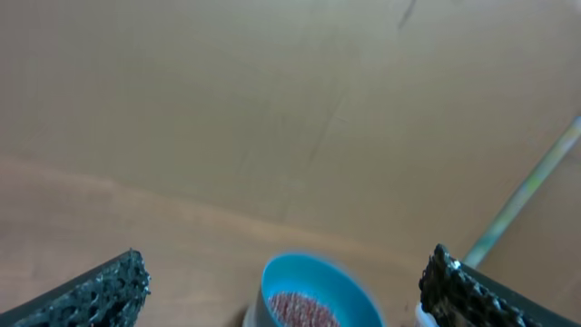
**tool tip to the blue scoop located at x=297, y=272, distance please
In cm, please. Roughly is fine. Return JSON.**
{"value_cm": 37}

